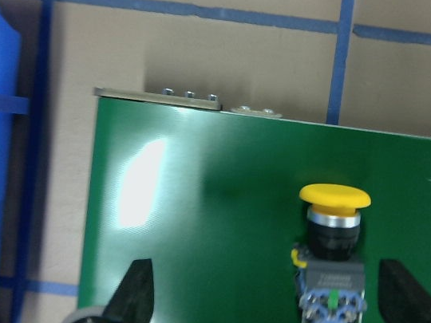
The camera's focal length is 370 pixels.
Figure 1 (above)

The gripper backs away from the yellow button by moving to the left.
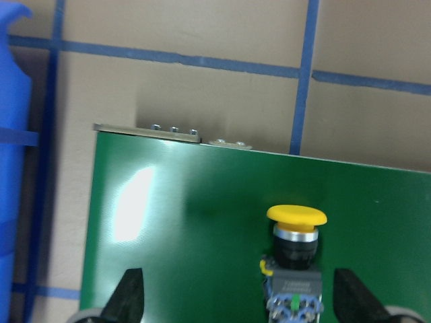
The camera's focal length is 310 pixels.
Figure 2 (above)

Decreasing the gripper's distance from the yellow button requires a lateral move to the right.
